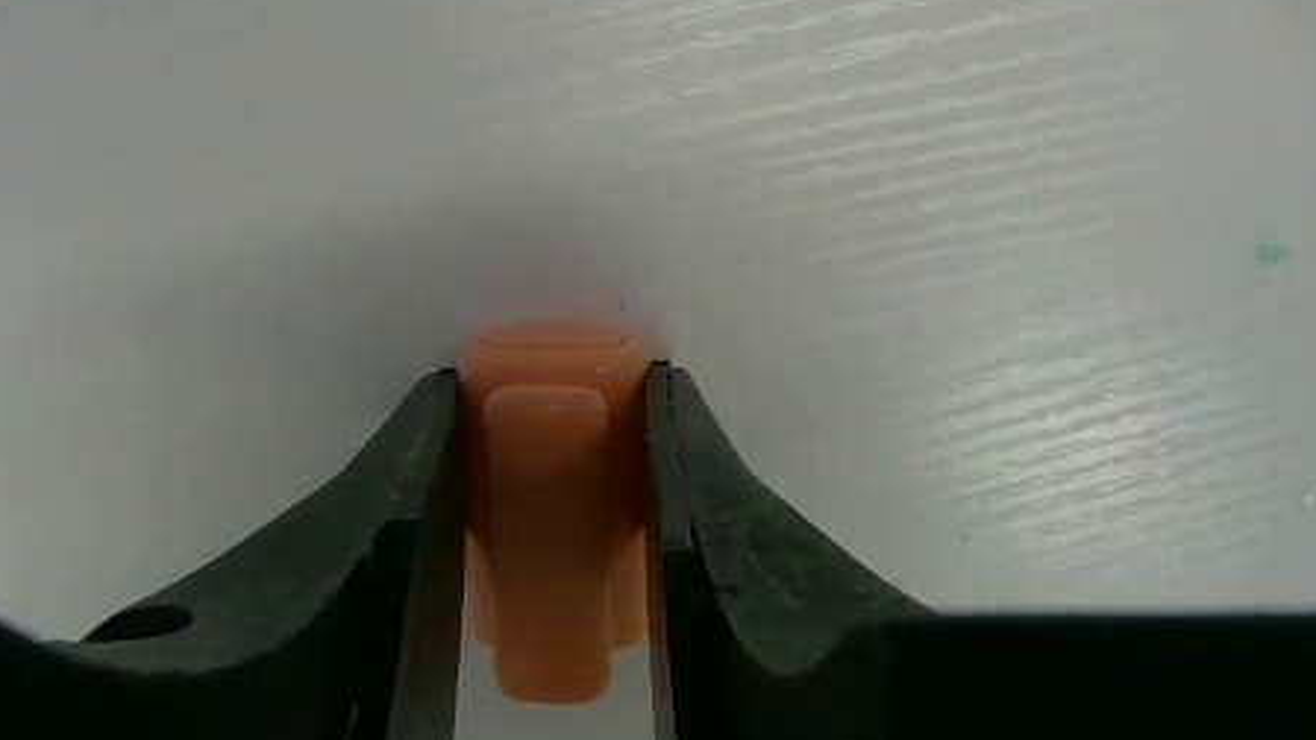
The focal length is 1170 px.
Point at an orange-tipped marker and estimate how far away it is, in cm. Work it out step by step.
Location: (553, 389)
Endpoints: (553, 324), (553, 700)
Apparent size = 700 - 324 = 376 px
True size ≈ 4.6 cm
Distance = focal length * true size / apparent size = 1170 * 4.6 / 376 = 14.3 cm
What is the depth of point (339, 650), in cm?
7.2
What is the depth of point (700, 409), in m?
0.13
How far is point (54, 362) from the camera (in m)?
0.15
